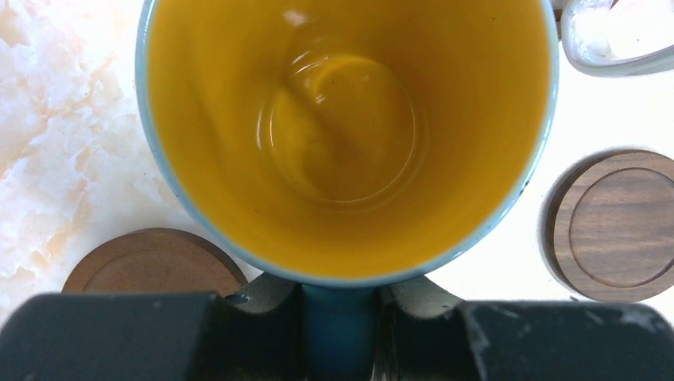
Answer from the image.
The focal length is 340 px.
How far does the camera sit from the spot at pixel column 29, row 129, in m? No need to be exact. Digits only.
0.19
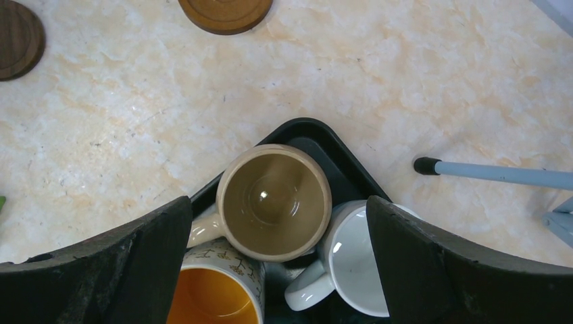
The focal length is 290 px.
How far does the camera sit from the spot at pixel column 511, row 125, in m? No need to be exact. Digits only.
0.34
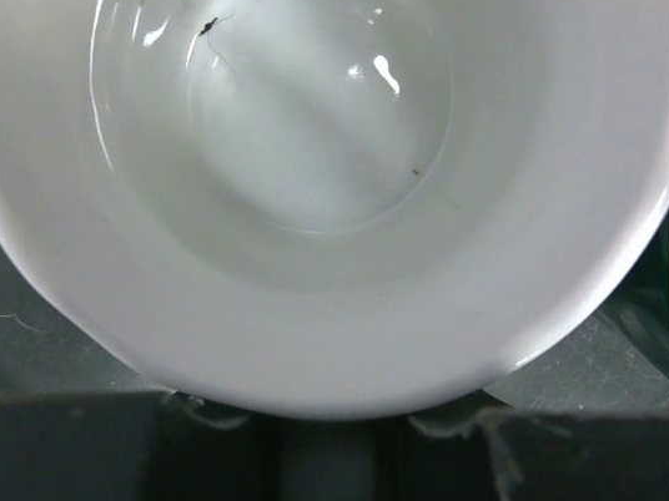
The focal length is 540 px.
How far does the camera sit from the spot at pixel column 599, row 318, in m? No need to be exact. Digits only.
0.16
